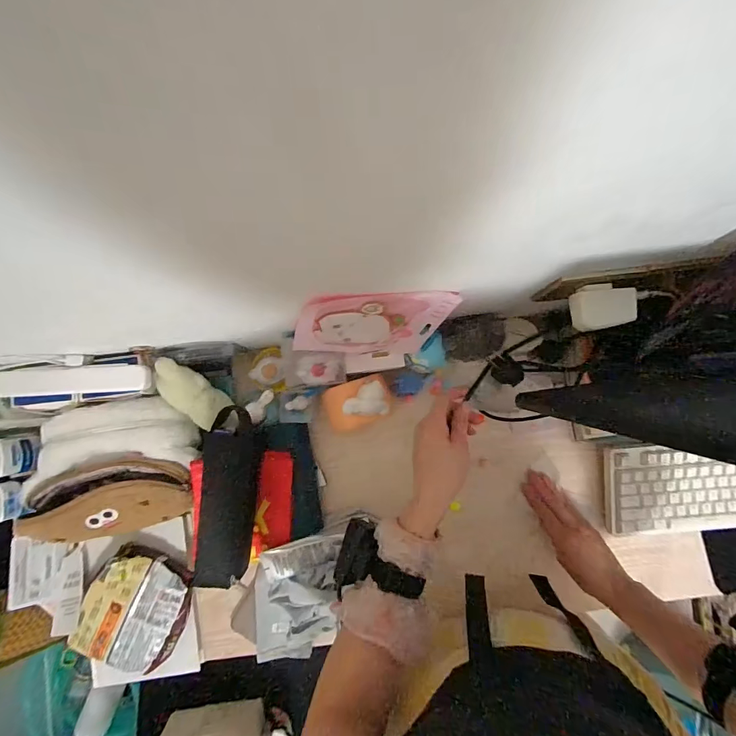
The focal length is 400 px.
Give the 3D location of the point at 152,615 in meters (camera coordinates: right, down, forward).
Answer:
(-0.284, 0.326, 0.532)

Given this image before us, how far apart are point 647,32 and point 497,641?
2.711 feet

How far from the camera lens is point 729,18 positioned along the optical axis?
1.712 feet

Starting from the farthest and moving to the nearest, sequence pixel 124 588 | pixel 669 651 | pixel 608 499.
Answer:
pixel 608 499 → pixel 124 588 → pixel 669 651

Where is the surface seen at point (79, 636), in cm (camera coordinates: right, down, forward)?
(-38.0, 35.4, 53.2)

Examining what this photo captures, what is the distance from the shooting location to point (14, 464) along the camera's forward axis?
533 millimetres

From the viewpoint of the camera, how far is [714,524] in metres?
0.58

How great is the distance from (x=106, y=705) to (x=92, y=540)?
0.84 metres

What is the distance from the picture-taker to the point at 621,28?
57.5cm

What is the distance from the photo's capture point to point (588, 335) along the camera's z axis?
56.8 centimetres

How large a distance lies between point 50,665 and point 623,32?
1.79 metres

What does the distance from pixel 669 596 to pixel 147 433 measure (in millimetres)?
774

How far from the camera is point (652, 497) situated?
581 millimetres

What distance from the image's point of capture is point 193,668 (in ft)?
1.85

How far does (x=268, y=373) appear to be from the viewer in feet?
1.85

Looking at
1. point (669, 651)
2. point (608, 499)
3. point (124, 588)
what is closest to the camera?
point (669, 651)

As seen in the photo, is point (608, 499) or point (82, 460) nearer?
point (82, 460)

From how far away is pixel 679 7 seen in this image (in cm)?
54.5

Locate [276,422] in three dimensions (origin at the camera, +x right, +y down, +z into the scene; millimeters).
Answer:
(-128, 77, 563)

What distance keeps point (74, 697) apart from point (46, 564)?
85.7 centimetres

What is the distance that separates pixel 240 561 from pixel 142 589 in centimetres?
12.9

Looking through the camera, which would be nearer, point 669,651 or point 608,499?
point 669,651
